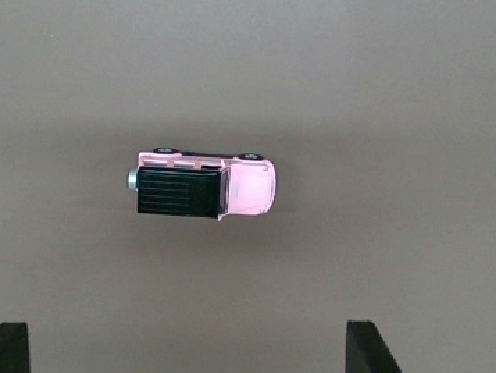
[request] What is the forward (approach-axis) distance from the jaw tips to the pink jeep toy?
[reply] 290mm.
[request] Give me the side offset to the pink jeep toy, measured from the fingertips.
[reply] 32mm left.
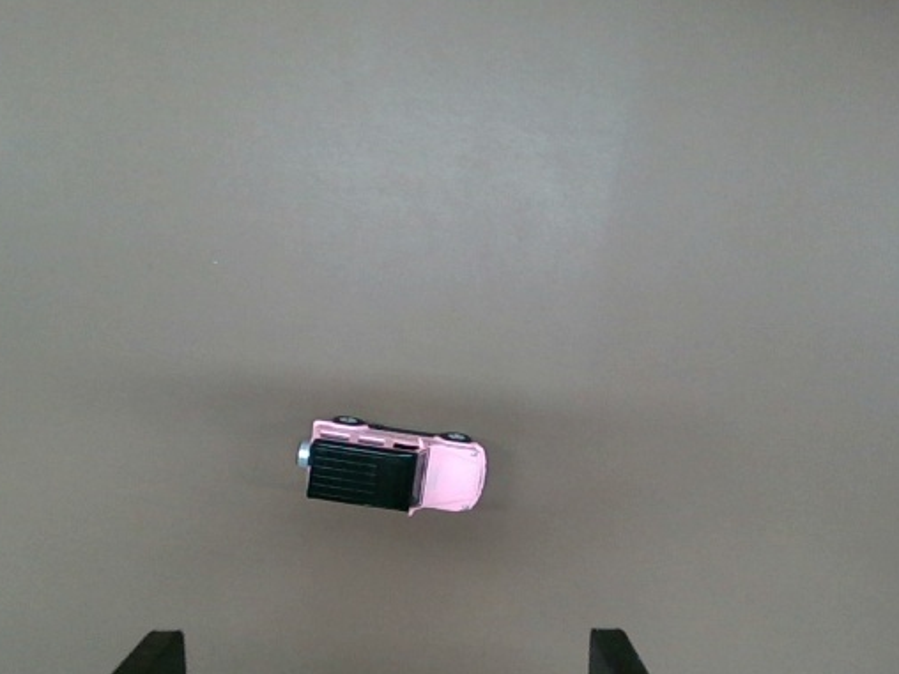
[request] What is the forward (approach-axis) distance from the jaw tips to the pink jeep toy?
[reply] 290mm.
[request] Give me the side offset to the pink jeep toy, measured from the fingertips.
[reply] 37mm left.
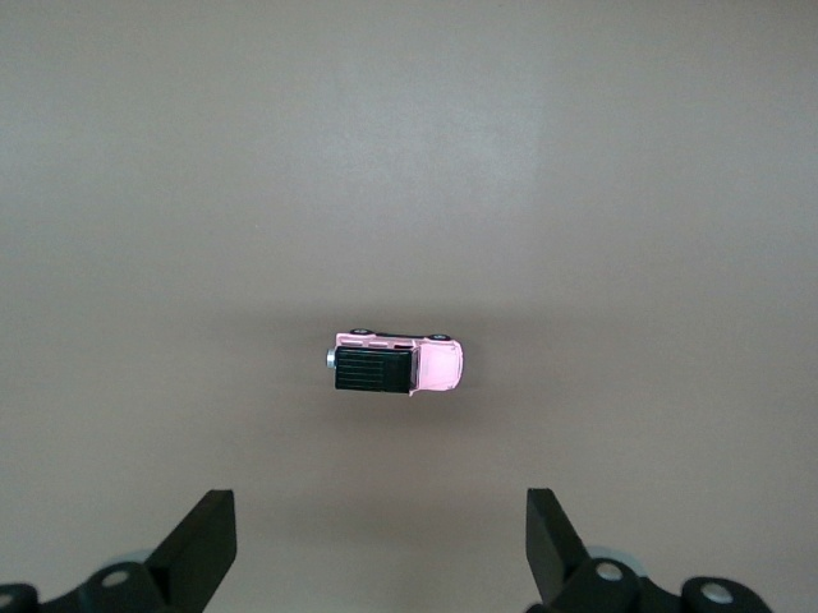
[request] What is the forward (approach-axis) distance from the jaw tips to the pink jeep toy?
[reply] 291mm.
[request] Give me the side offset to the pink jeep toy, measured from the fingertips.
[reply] 28mm left.
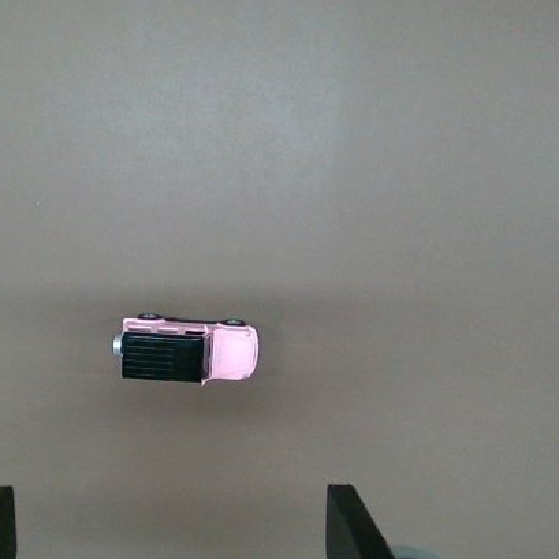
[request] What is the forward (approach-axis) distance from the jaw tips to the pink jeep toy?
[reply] 290mm.
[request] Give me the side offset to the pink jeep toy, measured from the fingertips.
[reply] 28mm left.
